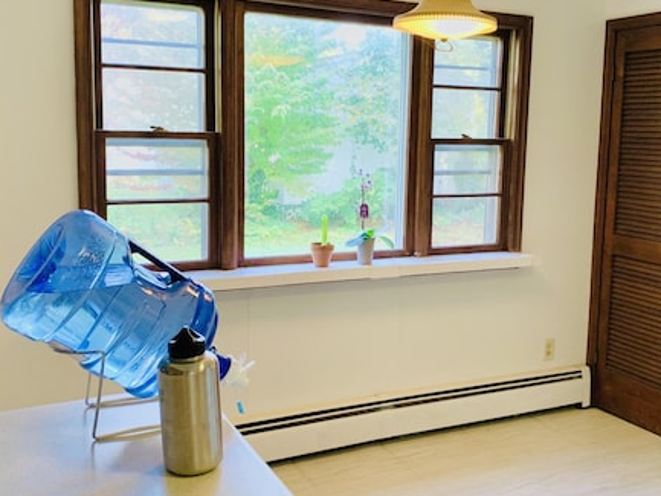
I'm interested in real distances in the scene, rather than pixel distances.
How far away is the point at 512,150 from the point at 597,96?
658 millimetres

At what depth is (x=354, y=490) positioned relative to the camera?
3.13 meters

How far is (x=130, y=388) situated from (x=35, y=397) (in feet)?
4.74

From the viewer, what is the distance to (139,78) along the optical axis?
299cm

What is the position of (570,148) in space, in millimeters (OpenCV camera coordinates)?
(1356, -561, 3905)

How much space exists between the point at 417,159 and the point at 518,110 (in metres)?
0.65

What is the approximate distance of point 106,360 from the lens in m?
1.64

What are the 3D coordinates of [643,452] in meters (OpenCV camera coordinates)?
(1.58, 1.03, 3.53)

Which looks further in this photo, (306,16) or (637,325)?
(637,325)

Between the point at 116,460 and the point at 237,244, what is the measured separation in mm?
1785

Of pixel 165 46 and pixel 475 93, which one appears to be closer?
pixel 165 46

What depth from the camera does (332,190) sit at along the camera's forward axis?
345 centimetres

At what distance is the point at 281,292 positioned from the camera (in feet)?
10.8

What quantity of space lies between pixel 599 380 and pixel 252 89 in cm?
262

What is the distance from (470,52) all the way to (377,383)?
1.79m

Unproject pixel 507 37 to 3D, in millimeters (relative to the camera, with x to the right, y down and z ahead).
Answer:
(954, -1135, 3715)

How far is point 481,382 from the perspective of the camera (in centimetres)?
384

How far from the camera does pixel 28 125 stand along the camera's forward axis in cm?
278

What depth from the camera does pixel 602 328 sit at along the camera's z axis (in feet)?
13.4

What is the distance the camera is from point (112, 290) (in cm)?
156
